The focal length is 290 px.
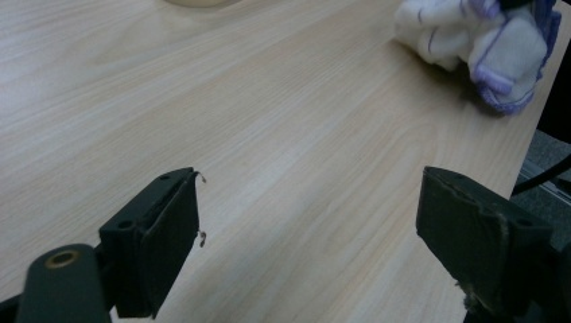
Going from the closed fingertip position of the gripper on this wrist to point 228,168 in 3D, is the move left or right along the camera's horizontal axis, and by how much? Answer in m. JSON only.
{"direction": "left", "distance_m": 0.039}

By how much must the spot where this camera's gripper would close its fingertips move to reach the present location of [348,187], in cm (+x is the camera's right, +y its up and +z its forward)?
(2.4, -0.8, 4.8)

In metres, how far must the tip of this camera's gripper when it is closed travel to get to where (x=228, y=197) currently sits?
0.05

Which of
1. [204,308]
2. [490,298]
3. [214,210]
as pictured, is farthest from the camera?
[214,210]

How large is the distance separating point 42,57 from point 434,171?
0.693ft

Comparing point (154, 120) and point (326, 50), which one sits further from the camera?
point (326, 50)

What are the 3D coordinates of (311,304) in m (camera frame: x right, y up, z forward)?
(0.012, -0.060, 0.121)

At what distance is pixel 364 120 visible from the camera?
0.642ft

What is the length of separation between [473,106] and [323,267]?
19.5cm

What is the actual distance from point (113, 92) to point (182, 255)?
0.406ft

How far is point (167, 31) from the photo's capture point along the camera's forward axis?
206 millimetres

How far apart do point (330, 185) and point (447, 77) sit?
0.17 m

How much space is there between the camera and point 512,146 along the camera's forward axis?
217 mm

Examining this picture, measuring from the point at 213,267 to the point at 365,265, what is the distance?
0.07 meters

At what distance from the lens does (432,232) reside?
8.6 centimetres

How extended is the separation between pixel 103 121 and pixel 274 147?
91mm

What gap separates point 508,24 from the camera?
186 millimetres

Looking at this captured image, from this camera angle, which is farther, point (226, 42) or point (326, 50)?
point (326, 50)

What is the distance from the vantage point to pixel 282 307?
0.386 ft

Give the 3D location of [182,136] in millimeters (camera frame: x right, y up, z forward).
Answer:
(-54, 13, 156)

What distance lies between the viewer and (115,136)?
14.7 cm

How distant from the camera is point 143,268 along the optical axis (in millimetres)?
63

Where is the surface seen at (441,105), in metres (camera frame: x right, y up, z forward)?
(0.122, 0.043, 0.226)

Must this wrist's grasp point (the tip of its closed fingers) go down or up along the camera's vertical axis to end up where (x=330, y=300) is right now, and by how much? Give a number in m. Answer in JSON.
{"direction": "down", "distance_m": 0.053}

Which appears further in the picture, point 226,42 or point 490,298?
point 226,42

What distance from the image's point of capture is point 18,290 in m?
0.09

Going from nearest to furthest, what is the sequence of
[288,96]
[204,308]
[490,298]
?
[490,298] < [204,308] < [288,96]
